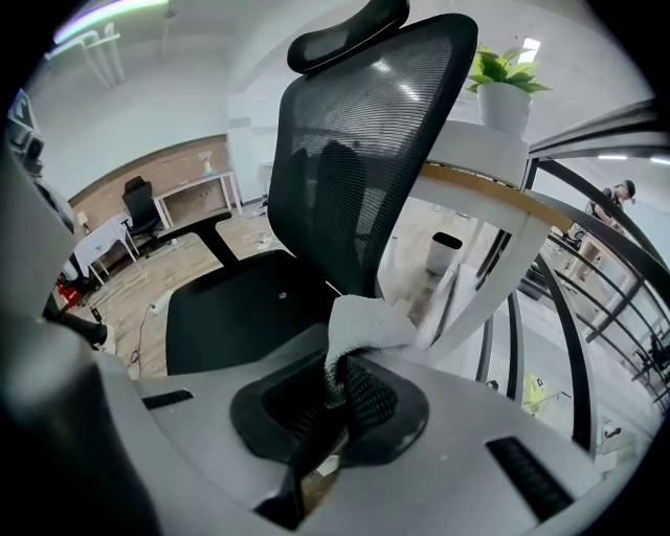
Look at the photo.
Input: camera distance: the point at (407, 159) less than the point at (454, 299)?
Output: yes
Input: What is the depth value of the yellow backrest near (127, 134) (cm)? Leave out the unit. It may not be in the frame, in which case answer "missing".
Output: missing
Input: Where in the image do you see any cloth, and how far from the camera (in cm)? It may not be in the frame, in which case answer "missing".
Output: (361, 326), 10.7 centimetres
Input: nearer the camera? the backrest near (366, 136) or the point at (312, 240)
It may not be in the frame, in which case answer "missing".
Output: backrest near (366, 136)
